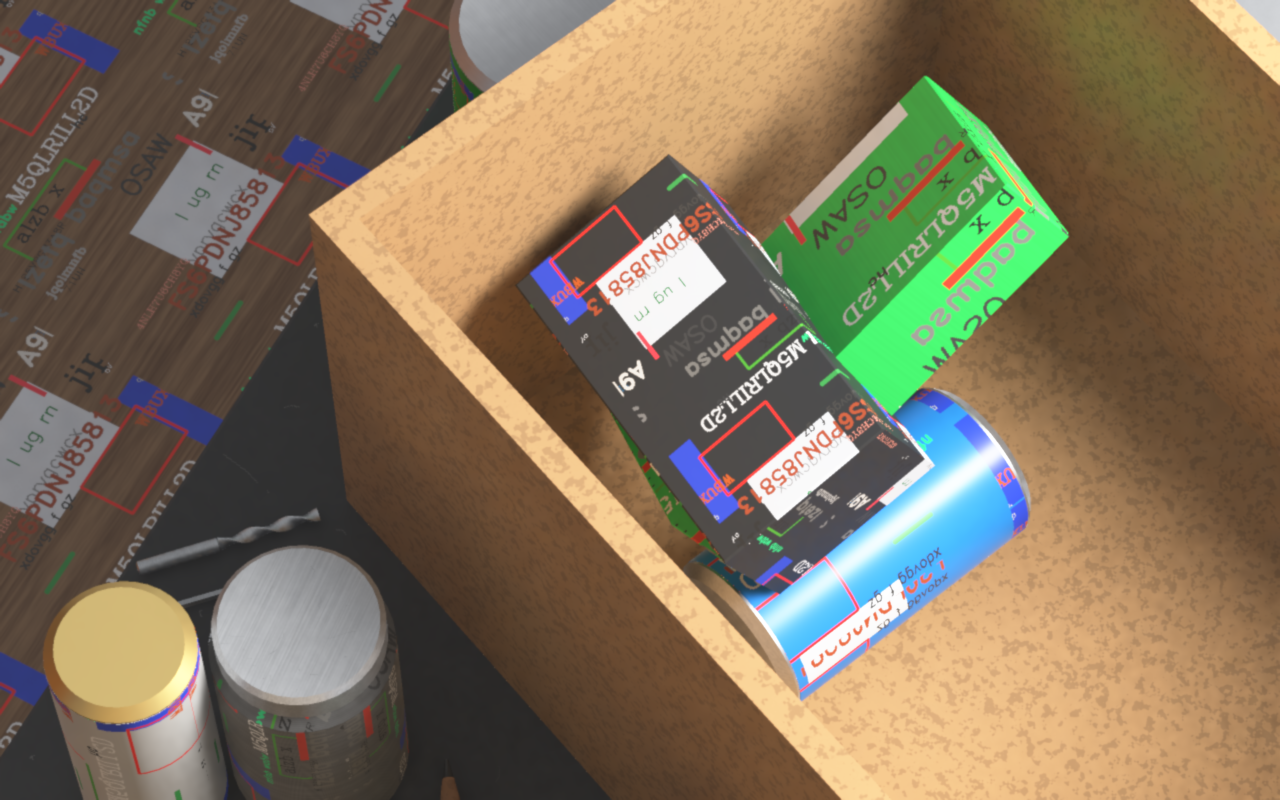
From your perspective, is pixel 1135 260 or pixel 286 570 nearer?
pixel 286 570

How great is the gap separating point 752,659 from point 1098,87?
12.63 inches

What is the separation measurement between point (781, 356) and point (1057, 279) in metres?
0.22

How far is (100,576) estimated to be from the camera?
251.1 cm

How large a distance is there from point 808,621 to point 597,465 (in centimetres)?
13.4

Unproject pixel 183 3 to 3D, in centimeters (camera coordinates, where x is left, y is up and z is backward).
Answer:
(29.6, 25.7, -269.8)

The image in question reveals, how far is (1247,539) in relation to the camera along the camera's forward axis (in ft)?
5.22

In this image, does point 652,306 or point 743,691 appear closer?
point 743,691

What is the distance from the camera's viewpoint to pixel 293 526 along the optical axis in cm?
159.3

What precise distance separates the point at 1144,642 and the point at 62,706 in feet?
1.36

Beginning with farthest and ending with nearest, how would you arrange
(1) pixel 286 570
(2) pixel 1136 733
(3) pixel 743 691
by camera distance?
1. (2) pixel 1136 733
2. (1) pixel 286 570
3. (3) pixel 743 691

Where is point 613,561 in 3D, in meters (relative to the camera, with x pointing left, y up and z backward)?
(0.009, -0.053, -1.357)

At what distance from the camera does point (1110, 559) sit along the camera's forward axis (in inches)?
62.49

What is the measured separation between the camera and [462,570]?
4.993ft

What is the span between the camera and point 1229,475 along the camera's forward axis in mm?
1604

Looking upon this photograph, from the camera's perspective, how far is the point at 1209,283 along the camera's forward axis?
5.141 feet

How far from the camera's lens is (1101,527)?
5.227ft

